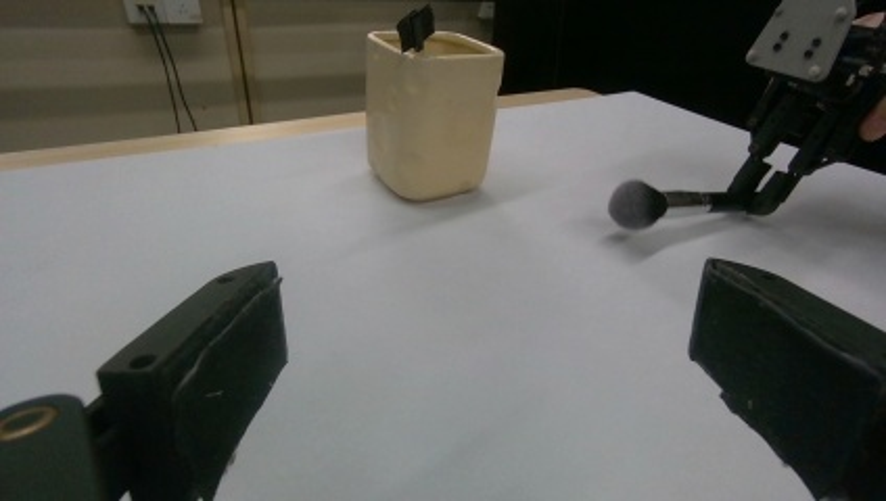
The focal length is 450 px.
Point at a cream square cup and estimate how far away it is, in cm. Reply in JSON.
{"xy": [431, 88], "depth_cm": 29.4}
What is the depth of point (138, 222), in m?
0.297
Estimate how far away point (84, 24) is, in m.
1.090
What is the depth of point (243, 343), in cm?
7.6
